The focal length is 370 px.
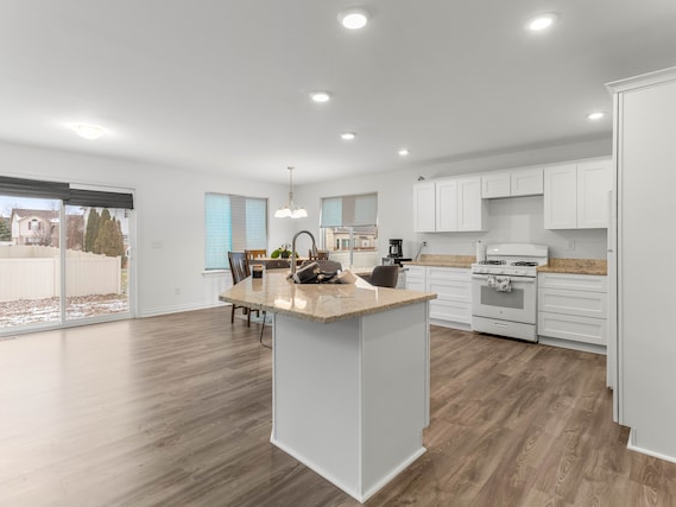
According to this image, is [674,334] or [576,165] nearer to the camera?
[674,334]

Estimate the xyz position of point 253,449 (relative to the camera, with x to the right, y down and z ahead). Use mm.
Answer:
(-507, 1174, 2194)

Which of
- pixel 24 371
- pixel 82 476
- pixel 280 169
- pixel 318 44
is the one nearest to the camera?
pixel 82 476

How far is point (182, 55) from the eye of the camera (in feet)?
8.13

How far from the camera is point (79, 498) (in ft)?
5.67

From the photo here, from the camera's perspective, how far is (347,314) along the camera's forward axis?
1.55 m

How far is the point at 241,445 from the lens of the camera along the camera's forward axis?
2.23 meters

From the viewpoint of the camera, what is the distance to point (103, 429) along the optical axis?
2386 mm

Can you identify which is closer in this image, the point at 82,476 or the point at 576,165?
the point at 82,476

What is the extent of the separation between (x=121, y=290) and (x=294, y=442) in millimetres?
4924

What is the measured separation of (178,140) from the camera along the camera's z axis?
181 inches

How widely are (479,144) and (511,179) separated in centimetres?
69

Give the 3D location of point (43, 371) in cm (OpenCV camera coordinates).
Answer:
(-281, 112, 343)

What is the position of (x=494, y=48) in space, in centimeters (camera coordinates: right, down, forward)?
(102, -134, 245)

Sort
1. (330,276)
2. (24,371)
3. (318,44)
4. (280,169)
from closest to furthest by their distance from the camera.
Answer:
(318,44), (330,276), (24,371), (280,169)

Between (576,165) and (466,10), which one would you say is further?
(576,165)

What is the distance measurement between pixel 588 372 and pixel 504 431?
172 centimetres

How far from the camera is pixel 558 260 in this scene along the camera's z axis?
4.97 metres

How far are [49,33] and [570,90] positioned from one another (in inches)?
152

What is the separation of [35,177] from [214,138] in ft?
8.60

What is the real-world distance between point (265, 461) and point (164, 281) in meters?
4.92

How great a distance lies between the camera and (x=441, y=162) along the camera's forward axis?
586 cm

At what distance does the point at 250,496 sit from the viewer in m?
1.78
